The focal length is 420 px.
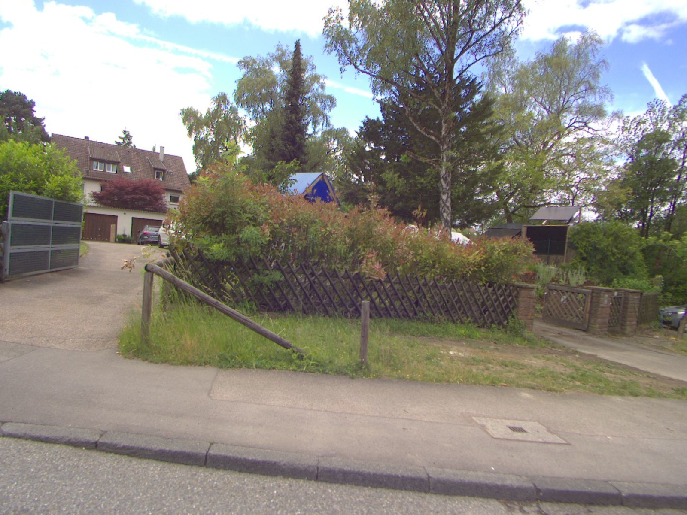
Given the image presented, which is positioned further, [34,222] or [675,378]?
[34,222]

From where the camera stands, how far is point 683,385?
7.39 m

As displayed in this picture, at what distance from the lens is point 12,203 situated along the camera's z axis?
26.6 ft

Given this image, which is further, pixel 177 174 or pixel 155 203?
pixel 177 174

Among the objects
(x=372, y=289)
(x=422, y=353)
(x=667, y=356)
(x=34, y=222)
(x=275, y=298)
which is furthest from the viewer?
(x=667, y=356)

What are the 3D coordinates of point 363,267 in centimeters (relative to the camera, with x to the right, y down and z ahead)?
(34, 17, 762)

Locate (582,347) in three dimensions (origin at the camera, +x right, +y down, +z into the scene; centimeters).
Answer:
(529, 193, 967)

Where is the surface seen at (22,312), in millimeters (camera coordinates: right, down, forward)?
(-4713, 772, 5958)

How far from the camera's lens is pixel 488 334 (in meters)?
8.93

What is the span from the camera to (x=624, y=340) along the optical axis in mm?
11478

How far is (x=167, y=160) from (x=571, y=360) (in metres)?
54.6

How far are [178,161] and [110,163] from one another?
9.74m

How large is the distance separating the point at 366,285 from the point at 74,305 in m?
5.08

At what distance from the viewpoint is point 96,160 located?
45325 mm

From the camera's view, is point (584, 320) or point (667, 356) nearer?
point (667, 356)

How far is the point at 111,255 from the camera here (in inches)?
636

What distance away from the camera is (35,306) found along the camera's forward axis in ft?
21.2

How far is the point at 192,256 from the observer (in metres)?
8.17

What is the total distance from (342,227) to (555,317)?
7.70 m

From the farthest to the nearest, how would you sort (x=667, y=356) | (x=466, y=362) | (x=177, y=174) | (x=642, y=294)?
(x=177, y=174)
(x=642, y=294)
(x=667, y=356)
(x=466, y=362)

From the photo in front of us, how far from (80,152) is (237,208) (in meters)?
49.9

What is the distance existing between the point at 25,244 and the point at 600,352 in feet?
43.4

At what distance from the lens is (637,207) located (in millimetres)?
28421
